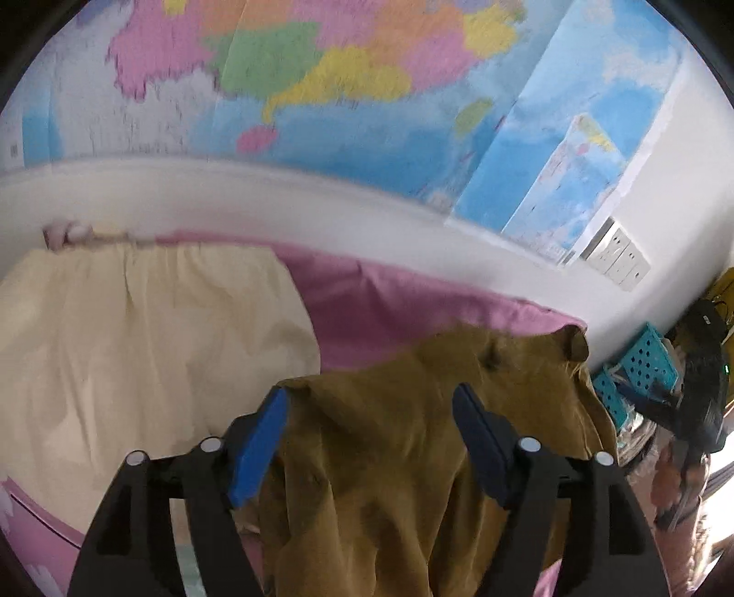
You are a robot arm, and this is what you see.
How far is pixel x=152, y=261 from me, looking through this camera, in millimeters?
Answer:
163
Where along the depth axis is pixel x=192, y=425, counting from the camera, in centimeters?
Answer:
12
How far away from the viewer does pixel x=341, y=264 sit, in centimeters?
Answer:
30
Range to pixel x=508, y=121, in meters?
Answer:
0.19
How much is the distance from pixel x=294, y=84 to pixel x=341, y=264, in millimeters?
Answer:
190
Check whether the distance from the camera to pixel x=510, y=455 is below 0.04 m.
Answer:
no
